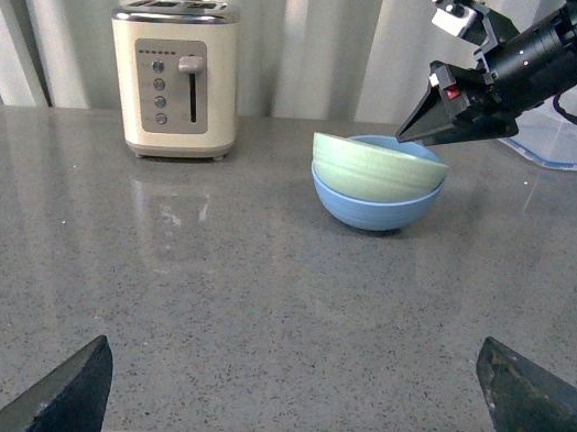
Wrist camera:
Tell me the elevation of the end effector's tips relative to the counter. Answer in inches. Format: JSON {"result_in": 5.8}
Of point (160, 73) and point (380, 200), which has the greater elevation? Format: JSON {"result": "point (160, 73)"}
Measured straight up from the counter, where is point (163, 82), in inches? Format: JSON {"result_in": 4.5}
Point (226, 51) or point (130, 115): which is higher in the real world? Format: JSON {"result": "point (226, 51)"}
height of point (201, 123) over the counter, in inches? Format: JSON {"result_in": 2.5}
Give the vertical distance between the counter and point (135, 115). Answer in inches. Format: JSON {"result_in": 2.8}
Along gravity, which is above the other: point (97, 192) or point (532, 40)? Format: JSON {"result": "point (532, 40)"}
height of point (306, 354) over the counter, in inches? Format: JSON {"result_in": 0.0}
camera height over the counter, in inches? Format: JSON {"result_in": 8.6}
